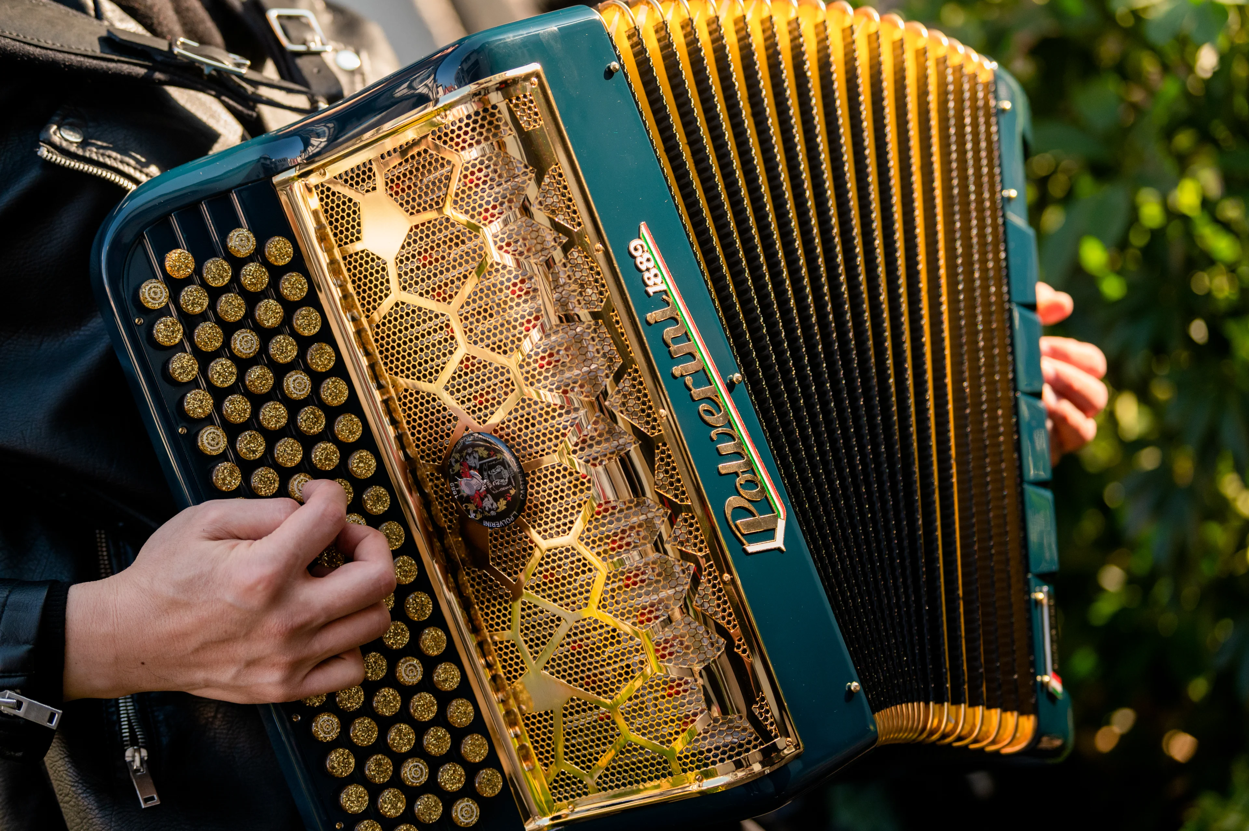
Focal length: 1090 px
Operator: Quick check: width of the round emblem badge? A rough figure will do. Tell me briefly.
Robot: 2 inches wide.
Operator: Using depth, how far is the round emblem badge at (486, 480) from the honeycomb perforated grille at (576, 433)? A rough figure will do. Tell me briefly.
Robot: Looks like 2 inches.
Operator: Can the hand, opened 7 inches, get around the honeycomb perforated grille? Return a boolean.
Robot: true
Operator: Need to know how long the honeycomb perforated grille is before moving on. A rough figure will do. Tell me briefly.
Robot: Estimated 13 inches.
